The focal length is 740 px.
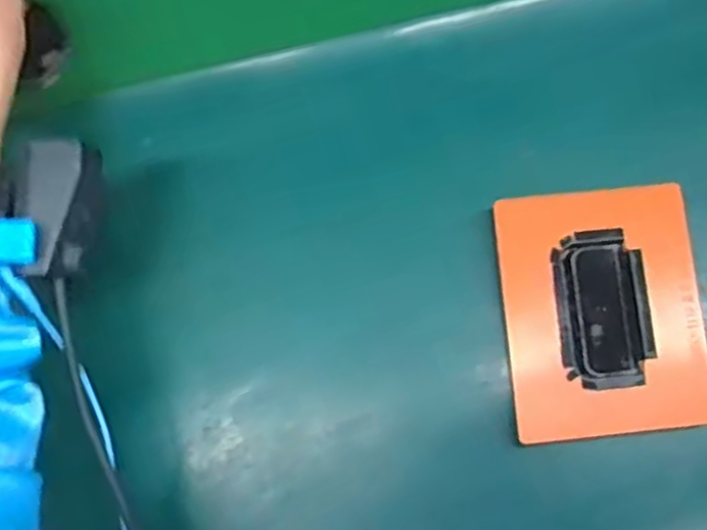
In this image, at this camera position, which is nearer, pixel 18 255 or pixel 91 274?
pixel 18 255

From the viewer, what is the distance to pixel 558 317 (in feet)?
1.315

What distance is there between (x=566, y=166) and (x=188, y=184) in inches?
9.05

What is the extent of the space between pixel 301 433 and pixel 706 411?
225 millimetres

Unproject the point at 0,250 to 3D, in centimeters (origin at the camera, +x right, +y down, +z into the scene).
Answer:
(-15.6, -0.7, 37.8)

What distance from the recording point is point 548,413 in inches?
15.38

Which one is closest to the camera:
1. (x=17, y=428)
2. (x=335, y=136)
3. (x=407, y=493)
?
(x=17, y=428)

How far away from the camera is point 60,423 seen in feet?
1.453

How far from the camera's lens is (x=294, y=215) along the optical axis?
46.6 centimetres

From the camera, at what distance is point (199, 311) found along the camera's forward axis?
0.466m

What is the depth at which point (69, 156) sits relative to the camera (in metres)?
0.395

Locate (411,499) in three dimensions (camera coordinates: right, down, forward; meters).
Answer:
(0.034, 0.128, 0.412)

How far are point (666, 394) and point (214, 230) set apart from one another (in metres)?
0.282

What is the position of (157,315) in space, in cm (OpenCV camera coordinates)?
(-10.9, 2.9, 46.5)

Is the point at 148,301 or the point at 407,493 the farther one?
the point at 148,301

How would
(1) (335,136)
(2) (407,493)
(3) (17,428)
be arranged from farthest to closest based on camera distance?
1. (1) (335,136)
2. (2) (407,493)
3. (3) (17,428)

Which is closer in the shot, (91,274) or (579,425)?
(579,425)

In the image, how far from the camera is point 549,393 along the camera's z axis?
0.392 metres

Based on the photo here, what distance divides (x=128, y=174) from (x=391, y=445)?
0.730 feet

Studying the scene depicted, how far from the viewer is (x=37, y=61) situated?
1.648ft

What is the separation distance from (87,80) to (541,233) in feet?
1.895

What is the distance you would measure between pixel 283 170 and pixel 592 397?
228mm

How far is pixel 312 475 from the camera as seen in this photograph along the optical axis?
16.80 inches
